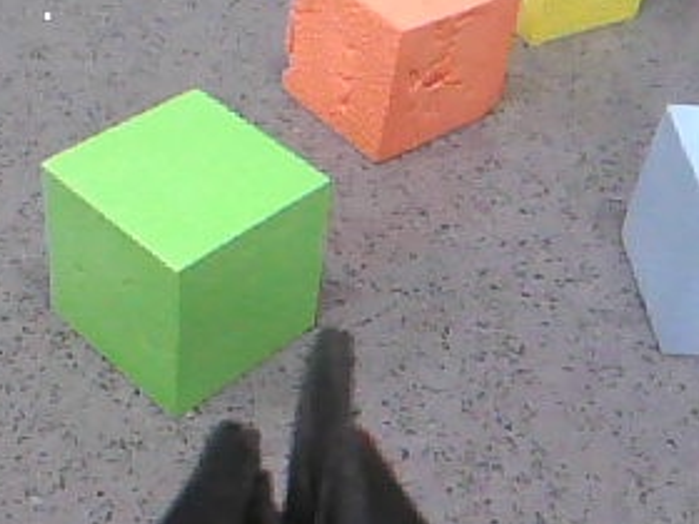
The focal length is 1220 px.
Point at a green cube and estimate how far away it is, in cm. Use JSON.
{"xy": [188, 223], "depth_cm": 33.3}
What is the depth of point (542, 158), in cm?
46.6
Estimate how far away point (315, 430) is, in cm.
11.6
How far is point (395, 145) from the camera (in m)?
0.455
